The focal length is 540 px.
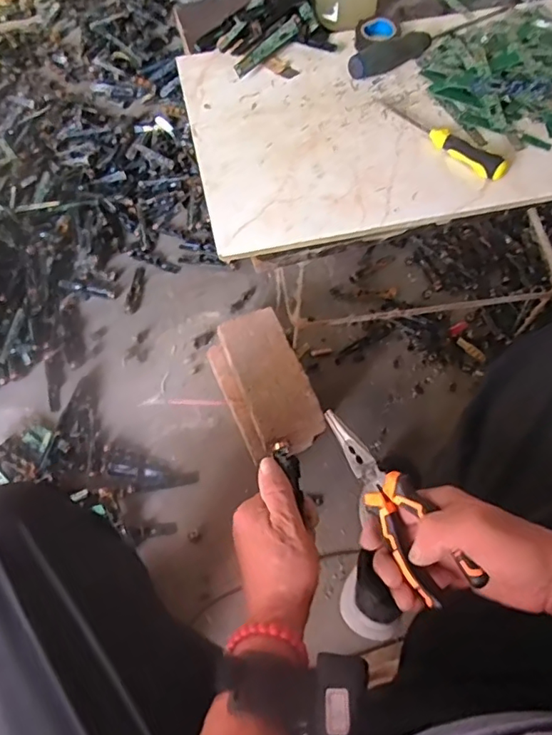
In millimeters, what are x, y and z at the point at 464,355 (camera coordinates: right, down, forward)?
(323, -21, 916)

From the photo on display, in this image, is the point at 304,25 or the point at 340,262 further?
the point at 340,262

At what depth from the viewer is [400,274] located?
39.31 inches

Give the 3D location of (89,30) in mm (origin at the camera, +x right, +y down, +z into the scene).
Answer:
(-429, -776, 1232)

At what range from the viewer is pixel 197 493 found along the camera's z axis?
0.83 m

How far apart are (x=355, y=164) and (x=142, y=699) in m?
0.49

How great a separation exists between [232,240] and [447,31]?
1.265 ft

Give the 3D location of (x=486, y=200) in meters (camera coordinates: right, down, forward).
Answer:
(0.203, -0.162, 0.517)

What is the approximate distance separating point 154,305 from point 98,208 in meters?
0.23

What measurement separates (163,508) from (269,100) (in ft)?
1.91

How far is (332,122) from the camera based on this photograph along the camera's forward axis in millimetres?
562

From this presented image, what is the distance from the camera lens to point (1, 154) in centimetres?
105.8

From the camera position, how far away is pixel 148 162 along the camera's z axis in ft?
3.53

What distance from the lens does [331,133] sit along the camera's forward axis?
0.56 m

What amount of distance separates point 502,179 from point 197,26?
15.77 inches

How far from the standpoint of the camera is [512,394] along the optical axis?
0.47 meters

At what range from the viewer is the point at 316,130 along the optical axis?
1.827 feet

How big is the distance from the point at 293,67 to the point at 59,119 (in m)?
0.72

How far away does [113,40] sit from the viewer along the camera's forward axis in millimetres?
1214

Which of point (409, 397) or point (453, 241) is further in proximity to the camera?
point (453, 241)

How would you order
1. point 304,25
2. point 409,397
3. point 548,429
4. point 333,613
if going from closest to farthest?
point 548,429 < point 304,25 < point 333,613 < point 409,397

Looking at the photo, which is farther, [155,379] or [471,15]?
[155,379]

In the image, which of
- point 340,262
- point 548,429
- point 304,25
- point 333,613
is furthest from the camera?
point 340,262
